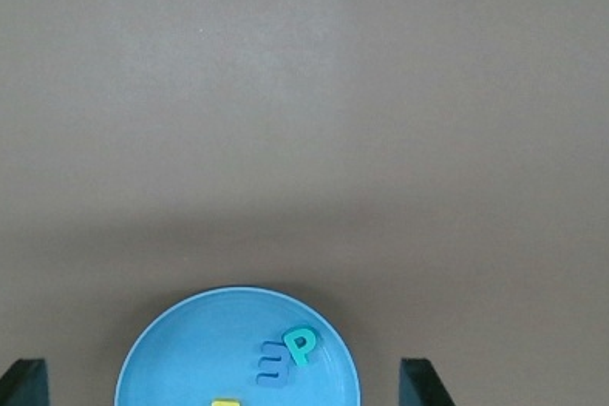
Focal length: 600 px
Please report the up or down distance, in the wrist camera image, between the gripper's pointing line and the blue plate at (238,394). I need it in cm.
down 17.5 centimeters
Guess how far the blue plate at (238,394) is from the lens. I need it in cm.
49.9 centimeters
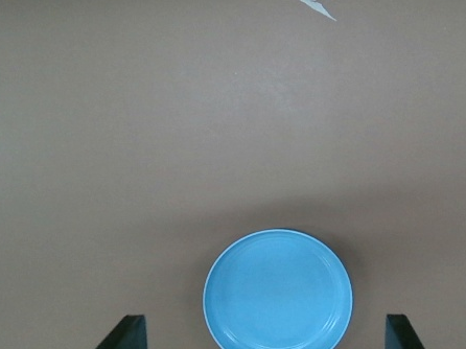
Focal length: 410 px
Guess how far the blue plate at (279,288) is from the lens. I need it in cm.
55.2 centimeters
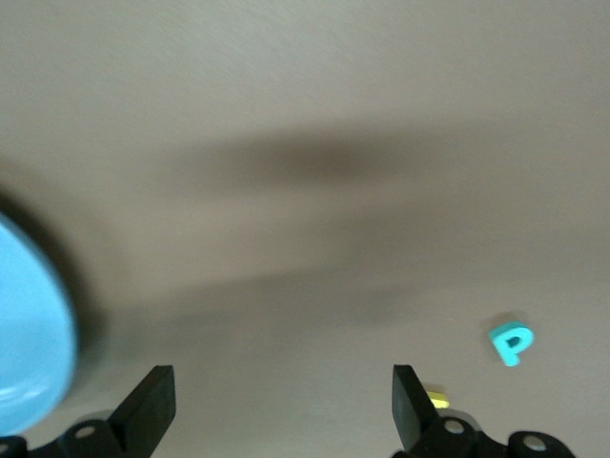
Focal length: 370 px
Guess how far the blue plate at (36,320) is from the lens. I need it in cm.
23.1 centimeters
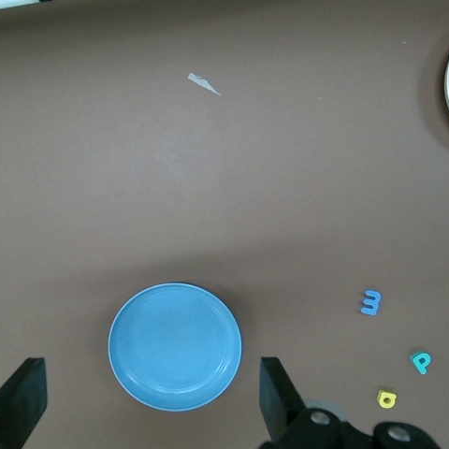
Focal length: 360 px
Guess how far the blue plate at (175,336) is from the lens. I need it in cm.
55.3 centimeters
